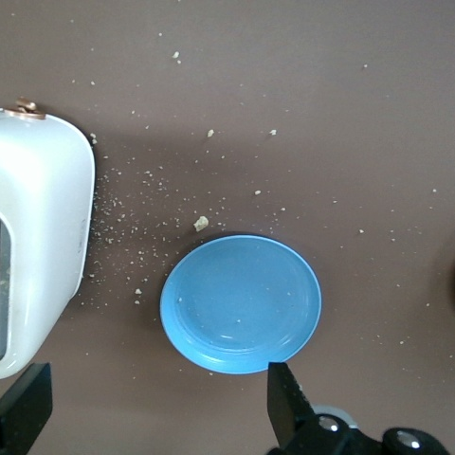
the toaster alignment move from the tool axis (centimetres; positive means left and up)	[11, 9]
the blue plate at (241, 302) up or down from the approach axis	down
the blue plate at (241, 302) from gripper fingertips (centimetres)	32
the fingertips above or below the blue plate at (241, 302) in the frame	below
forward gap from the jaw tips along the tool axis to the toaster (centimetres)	11
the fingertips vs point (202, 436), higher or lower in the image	higher
